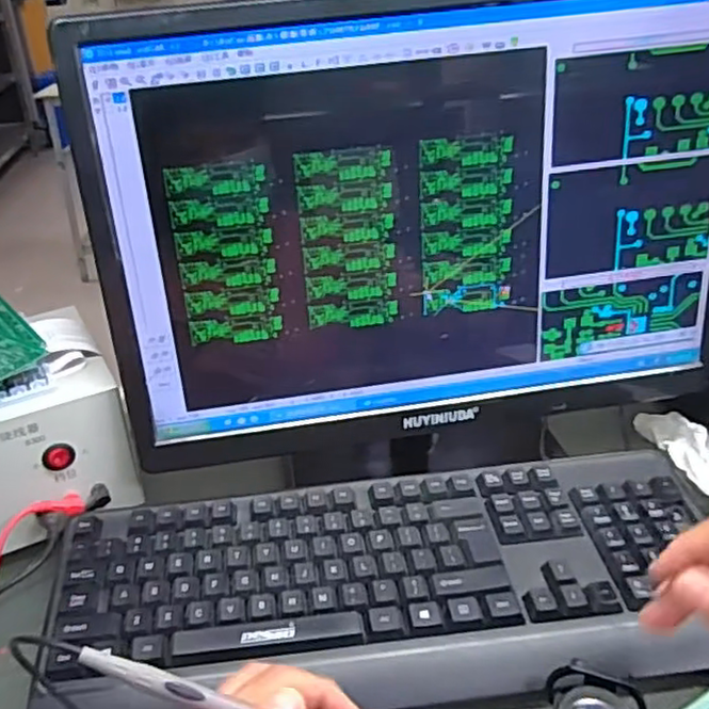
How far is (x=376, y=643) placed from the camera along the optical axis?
0.405 m

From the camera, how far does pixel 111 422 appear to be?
49.2cm

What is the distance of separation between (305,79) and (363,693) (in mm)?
768

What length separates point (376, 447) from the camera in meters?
0.599

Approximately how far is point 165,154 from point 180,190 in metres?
0.531

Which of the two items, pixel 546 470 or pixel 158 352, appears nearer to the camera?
pixel 158 352

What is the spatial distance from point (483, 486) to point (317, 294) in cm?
18.0

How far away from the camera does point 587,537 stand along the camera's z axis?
464mm

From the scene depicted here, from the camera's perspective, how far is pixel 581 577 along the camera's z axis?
0.442 meters

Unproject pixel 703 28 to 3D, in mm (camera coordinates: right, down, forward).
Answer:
(216, -204, 453)

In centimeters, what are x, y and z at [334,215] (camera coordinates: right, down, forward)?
(-1.5, -9.0, 44.9)

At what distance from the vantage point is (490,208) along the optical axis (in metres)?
0.469

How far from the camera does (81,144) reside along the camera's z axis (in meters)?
0.405

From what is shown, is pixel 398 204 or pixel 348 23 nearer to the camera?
pixel 348 23

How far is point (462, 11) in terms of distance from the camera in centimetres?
42.3

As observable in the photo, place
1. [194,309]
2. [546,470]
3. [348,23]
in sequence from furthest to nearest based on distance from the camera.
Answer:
[546,470] > [194,309] > [348,23]

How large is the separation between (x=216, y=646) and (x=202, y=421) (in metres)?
0.153

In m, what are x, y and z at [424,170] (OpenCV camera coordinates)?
(0.044, -0.119, 0.454)

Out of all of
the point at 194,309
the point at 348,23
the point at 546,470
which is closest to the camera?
the point at 348,23

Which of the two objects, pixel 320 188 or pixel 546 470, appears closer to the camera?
pixel 320 188

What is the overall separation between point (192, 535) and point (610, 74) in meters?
0.403

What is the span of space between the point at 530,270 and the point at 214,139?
578mm

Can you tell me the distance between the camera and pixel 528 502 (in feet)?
1.592
